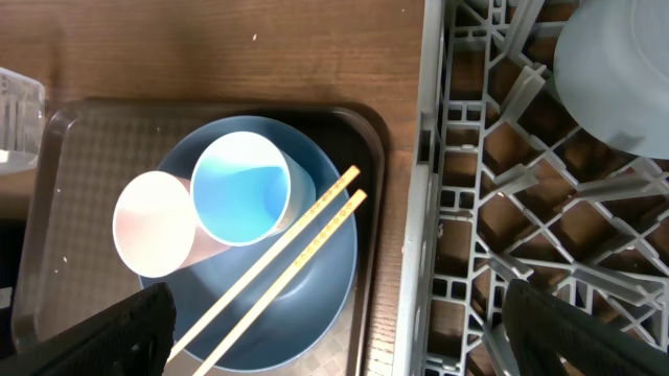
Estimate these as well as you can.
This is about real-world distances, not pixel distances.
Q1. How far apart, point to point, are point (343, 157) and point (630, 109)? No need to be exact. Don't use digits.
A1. Nineteen centimetres.

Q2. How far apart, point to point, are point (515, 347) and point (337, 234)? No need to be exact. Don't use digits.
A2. Nineteen centimetres.

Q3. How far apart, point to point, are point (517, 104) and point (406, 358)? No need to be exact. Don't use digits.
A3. Seventeen centimetres.

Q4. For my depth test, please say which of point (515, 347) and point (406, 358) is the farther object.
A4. Point (406, 358).

